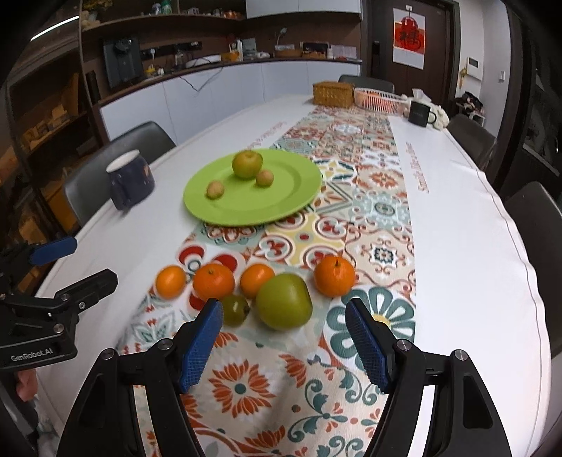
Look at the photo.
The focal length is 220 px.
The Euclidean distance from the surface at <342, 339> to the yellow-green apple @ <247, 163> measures 28 cm.
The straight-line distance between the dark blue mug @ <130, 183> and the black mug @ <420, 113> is 94 cm.
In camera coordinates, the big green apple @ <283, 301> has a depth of 16 cm.
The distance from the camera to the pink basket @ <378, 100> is 69 cm.
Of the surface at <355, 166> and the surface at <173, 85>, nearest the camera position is the surface at <355, 166>.
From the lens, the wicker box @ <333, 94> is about 72 cm away.
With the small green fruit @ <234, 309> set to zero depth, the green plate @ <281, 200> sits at 13 cm.
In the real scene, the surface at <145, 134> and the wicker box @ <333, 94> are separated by 71 cm, point to point.
